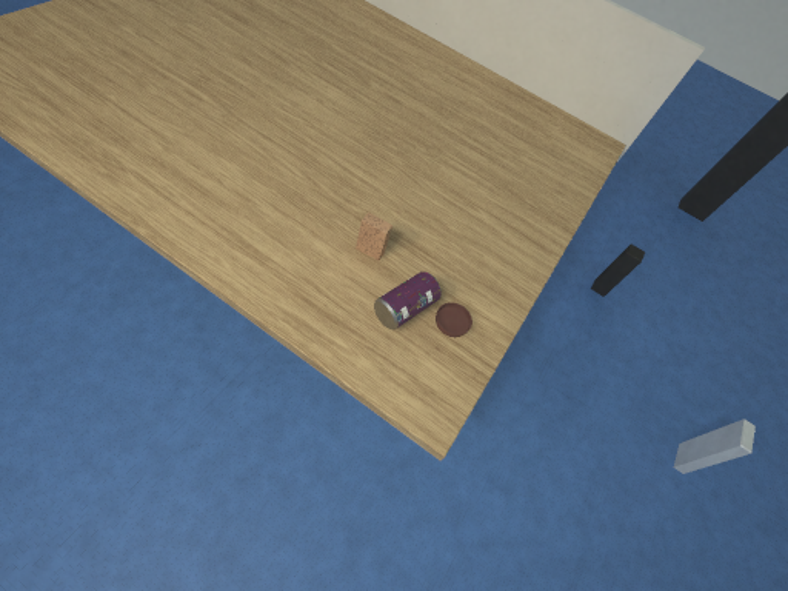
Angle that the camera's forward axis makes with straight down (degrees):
35
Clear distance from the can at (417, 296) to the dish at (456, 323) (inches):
0.5
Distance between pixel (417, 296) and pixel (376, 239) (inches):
5.9
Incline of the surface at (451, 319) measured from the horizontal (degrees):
1
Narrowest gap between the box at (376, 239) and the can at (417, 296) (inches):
3.3
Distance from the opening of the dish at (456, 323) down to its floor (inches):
0.4
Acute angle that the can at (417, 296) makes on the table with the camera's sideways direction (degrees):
41
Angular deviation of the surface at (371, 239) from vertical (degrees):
0
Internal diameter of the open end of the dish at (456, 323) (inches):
2.7
